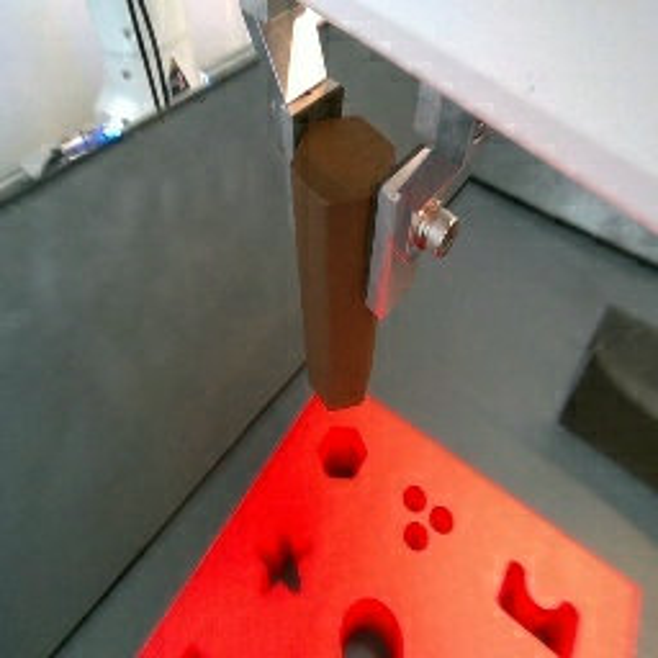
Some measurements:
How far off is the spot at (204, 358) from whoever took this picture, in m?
Close to 0.346m.

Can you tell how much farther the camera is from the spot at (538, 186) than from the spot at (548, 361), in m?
I'd say 0.119m.

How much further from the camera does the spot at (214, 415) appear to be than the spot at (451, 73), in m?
Around 0.275m, I think.

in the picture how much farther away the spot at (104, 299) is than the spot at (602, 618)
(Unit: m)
Depth difference is 0.072m.

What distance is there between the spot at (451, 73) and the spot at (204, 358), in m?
Estimated: 0.305m.

